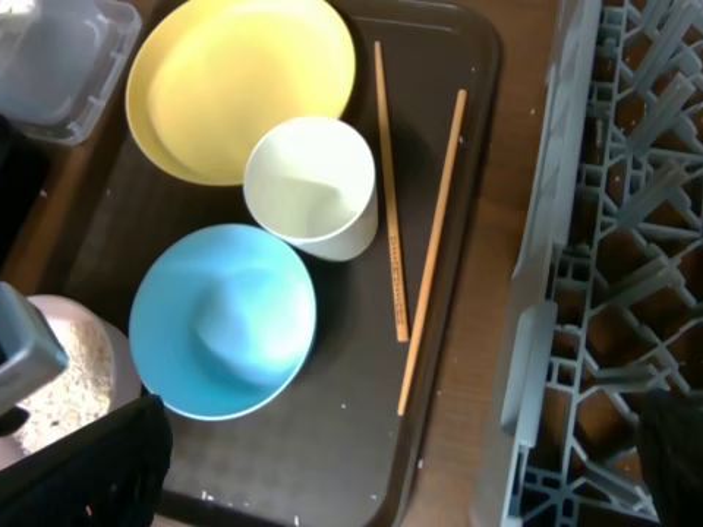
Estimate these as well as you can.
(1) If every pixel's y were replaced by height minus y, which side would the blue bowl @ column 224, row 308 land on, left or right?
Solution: Left
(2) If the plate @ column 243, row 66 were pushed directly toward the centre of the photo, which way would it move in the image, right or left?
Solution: Right
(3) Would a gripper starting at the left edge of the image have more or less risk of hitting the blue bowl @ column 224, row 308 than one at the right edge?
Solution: More
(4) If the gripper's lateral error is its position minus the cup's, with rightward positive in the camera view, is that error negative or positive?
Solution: Positive
